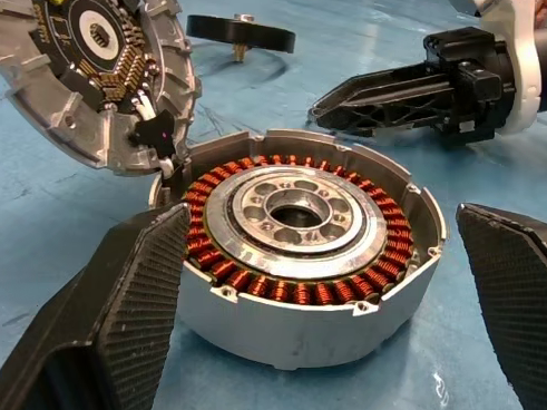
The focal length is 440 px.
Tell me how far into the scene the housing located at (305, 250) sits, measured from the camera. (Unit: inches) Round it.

About 5 in

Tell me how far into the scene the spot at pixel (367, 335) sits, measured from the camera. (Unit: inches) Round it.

About 5 in

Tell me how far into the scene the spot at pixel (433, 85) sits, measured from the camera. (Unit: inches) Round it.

About 9 in

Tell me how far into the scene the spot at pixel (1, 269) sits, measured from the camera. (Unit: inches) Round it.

About 6 in

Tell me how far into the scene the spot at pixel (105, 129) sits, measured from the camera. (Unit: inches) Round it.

About 5 in

